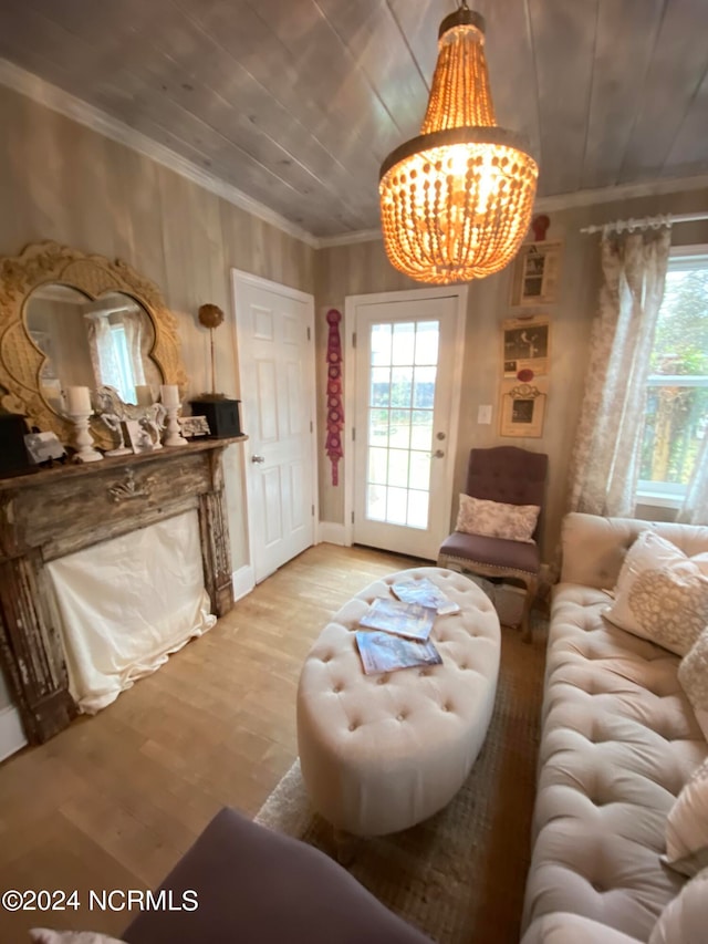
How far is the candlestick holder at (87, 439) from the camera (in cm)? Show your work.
Opposite edges: (83, 414), (90, 462)
True size ≈ 19.8 cm
Apparent size = sqrt((90 - 83)^2 + (462 - 414)^2) = 49 px
Focal length ≈ 390 px
Depth = focal length * true size / apparent size = 390 * 19.8 / 49 = 157.6 cm
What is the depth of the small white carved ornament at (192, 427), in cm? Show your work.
Opposite edges: (179, 427), (209, 427)
True size ≈ 15.9 cm
Apparent size = 209 - 179 = 30 px
Depth = focal length * true size / apparent size = 390 * 15.9 / 30 = 206.7 cm
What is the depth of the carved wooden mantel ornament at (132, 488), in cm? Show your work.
Opposite edges: (108, 488), (151, 488)
True size ≈ 19.8 cm
Apparent size = 151 - 108 = 43 px
Depth = focal length * true size / apparent size = 390 * 19.8 / 43 = 179.6 cm
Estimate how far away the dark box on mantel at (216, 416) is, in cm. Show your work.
Opposite edges: (191, 414), (240, 414)
True size ≈ 27.5 cm
Apparent size = 240 - 191 = 49 px
Depth = focal length * true size / apparent size = 390 * 27.5 / 49 = 218.9 cm
